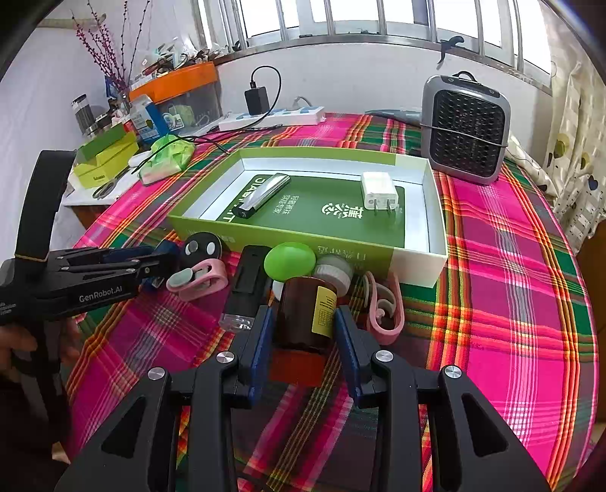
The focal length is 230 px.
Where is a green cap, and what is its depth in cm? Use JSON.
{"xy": [290, 259], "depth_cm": 14.8}
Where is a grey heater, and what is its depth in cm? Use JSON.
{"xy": [466, 129], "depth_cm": 19.1}
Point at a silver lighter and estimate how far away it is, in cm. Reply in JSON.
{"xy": [261, 197], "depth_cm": 23.4}
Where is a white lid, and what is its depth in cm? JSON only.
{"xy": [335, 271], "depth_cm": 14.3}
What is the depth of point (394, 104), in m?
0.50
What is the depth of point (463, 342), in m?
0.12
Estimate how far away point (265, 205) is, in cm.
24.0
